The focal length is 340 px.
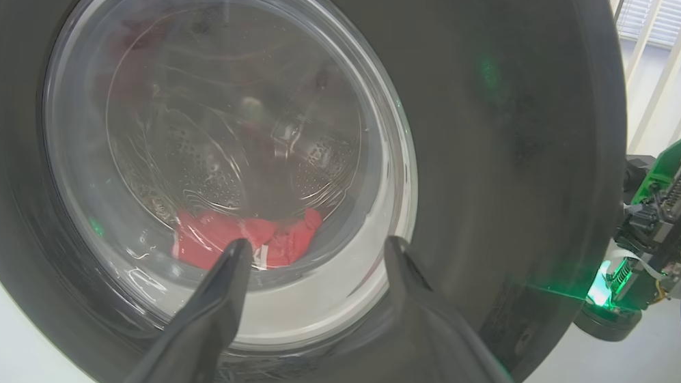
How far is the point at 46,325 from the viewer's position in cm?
27.8

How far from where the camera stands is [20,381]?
34.4cm

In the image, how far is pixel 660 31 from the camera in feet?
4.019

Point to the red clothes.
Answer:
(210, 237)

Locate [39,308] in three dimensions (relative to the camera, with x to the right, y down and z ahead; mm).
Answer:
(-271, 106, 274)

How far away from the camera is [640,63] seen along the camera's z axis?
1.278 m

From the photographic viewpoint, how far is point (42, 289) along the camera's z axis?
0.272 meters

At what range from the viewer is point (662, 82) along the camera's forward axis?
1305 mm

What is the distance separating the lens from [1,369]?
13.09 inches

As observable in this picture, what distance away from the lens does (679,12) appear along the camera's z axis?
1.199m
